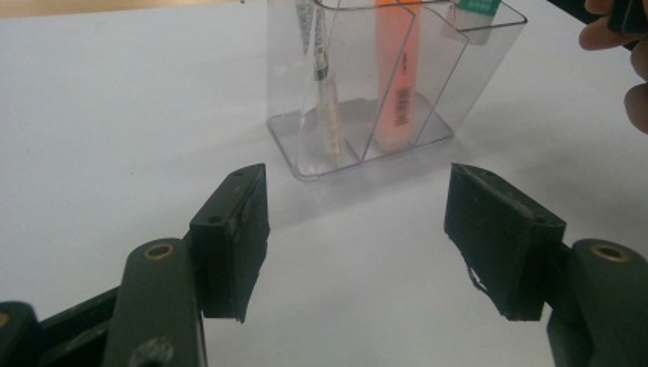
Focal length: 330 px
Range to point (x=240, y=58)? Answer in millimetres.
around 267 millimeters
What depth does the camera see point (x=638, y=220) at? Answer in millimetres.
around 218 millimeters
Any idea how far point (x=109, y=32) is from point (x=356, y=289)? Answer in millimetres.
around 275 millimeters
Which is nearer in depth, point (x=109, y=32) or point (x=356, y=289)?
point (x=356, y=289)
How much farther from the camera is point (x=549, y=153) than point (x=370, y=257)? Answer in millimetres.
around 75 millimeters
